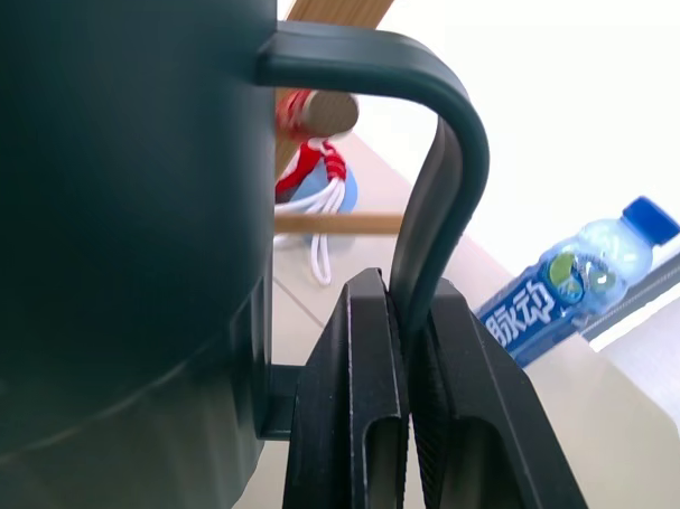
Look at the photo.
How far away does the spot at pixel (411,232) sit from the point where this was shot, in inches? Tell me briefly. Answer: The distance between the lens and the spot at pixel (411,232) is 2.8 in.
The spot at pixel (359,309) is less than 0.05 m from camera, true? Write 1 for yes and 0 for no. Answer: 0
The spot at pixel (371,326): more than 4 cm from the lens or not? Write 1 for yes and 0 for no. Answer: 1
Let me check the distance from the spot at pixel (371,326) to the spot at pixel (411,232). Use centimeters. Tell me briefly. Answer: From the spot at pixel (371,326) to the spot at pixel (411,232) it is 1.6 cm.
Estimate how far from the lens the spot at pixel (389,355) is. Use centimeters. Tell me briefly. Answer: The spot at pixel (389,355) appears at a camera distance of 6.6 cm.
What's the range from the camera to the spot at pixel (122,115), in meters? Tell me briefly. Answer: The estimated depth of the spot at pixel (122,115) from the camera is 0.053 m.
